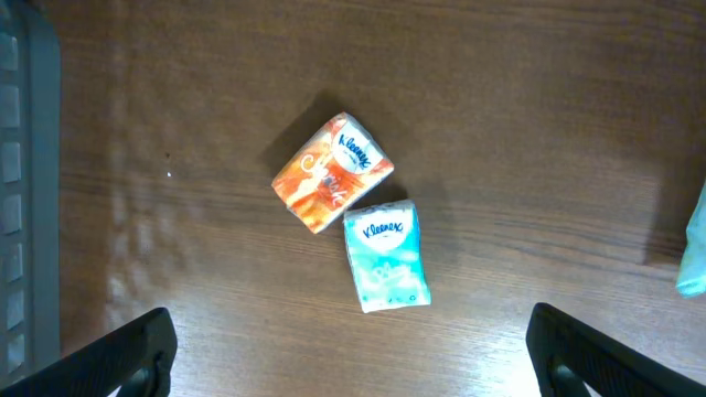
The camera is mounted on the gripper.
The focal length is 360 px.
pixel (247, 381) depth: 31.8 cm.
pixel (195, 354) to pixel (633, 70) dist: 41.3 cm.
pixel (113, 83) / pixel (310, 322) distance: 24.8 cm.
spatial distance pixel (517, 364) to pixel (131, 278): 33.6 cm.
